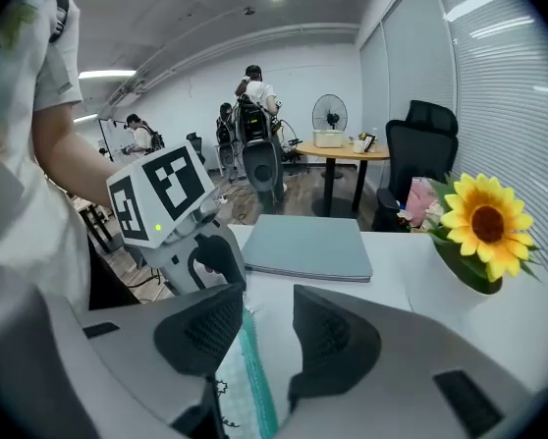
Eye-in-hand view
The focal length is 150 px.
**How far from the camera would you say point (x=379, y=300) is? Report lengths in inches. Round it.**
approx. 7 inches

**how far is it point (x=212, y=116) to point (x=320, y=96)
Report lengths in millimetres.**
approx. 2128 millimetres

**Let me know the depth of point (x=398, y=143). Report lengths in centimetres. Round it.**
approx. 69 centimetres

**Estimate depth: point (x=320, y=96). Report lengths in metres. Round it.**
approx. 2.06 metres

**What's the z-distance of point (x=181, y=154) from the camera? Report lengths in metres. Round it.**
approx. 0.11 metres

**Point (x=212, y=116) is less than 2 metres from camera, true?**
no

